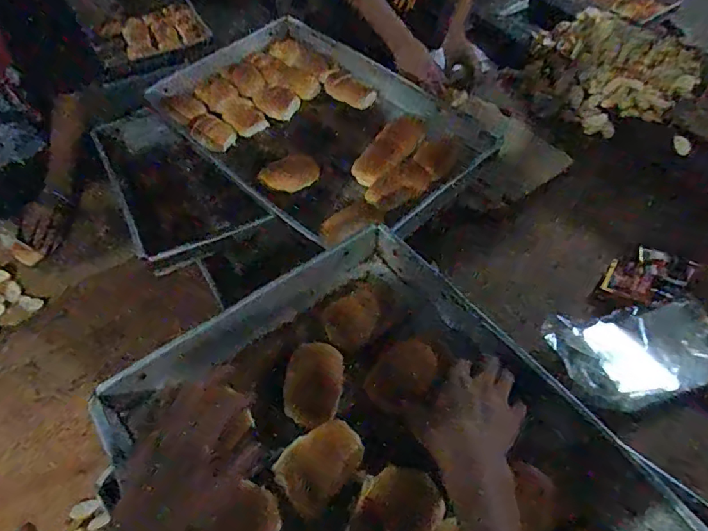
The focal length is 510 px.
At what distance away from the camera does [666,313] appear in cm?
81.4

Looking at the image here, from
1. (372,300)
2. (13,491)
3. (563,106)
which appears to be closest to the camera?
(372,300)

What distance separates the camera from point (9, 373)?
0.832m

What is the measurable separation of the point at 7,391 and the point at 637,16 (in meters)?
1.500

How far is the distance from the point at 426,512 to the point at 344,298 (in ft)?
0.845

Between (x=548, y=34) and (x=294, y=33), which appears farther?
(x=548, y=34)

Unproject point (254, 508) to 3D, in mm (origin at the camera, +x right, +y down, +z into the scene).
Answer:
(-99, 241, 494)

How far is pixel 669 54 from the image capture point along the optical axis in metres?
1.097

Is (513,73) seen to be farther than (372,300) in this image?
Yes

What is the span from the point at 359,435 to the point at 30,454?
595 mm

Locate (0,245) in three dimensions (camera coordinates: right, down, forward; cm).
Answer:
(-65.2, -3.7, 92.0)

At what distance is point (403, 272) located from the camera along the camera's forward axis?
638 mm

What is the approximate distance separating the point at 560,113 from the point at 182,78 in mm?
787

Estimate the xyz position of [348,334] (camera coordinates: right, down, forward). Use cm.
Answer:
(-0.7, 8.2, 60.0)

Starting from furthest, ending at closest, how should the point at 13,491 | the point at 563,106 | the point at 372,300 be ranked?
the point at 563,106 > the point at 13,491 > the point at 372,300

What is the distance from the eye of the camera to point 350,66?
3.451 ft

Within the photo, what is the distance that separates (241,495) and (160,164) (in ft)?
2.135

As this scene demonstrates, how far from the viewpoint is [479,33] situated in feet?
3.966

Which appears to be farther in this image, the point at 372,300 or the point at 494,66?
the point at 494,66

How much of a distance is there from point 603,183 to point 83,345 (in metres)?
1.014

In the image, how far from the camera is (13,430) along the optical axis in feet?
2.595

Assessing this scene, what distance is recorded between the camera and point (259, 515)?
0.491m

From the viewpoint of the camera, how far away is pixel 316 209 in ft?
2.769
